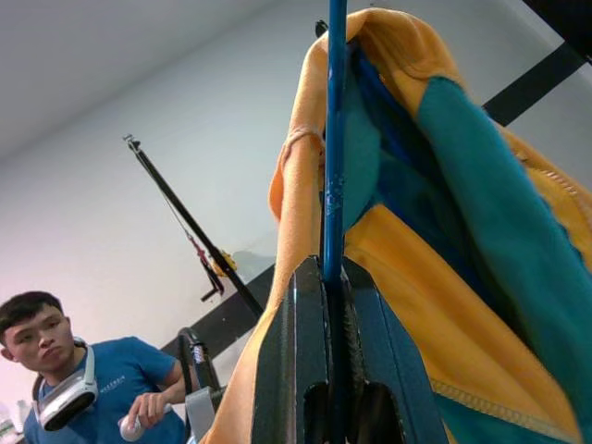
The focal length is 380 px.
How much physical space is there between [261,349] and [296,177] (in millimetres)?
74

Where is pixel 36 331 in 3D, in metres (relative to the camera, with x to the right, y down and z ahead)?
(-0.681, 0.299, 0.970)

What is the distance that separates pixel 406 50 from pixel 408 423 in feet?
0.487

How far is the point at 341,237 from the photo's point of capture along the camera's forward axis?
9.3cm

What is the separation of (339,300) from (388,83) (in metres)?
0.123

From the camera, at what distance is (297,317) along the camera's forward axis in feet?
0.241

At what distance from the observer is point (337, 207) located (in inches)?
3.69

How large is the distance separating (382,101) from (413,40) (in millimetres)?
28

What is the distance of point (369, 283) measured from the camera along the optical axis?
0.282ft

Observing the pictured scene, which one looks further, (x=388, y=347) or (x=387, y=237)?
(x=387, y=237)

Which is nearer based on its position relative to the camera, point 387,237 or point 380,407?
point 380,407

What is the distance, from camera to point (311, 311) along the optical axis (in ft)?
0.248

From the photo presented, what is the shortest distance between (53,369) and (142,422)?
0.974 feet

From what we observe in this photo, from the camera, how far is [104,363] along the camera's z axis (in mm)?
1002

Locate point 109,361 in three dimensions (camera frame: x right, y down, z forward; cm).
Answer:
(-50.6, 38.9, 100.3)

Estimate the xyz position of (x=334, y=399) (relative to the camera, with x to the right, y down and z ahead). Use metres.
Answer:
(0.007, 0.033, 0.067)

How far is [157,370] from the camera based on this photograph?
3.315ft

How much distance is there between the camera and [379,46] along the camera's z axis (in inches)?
6.76

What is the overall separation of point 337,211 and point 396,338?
0.112ft

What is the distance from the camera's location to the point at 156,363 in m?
1.014
